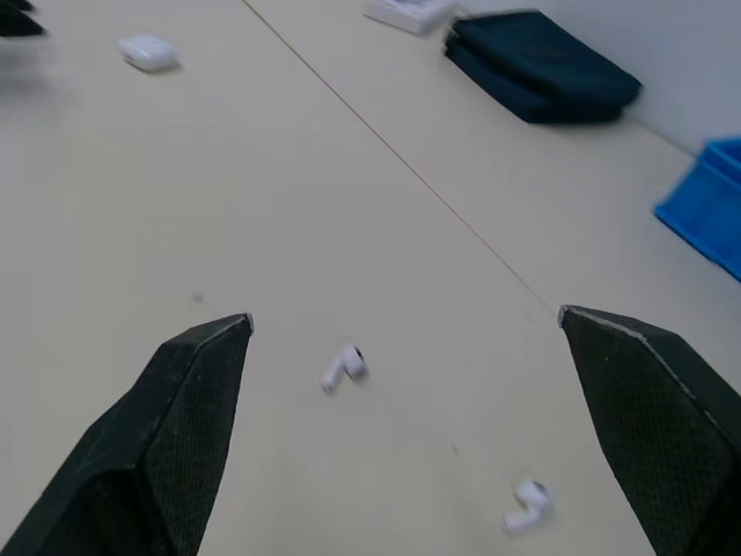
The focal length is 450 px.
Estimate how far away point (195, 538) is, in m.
0.070
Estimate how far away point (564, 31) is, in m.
0.649
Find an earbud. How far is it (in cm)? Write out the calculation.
Position in the image: (536, 503)
Endpoints: (520, 533), (540, 483)
Apparent span = √((540 − 520)² + (533 − 483)²) = 54 px
Real span ≈ 2.5 cm
Distance from the camera = focal length × real span ÷ apparent span = 450 × 2.5 ÷ 54 = 20.8 cm
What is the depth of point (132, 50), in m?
0.436
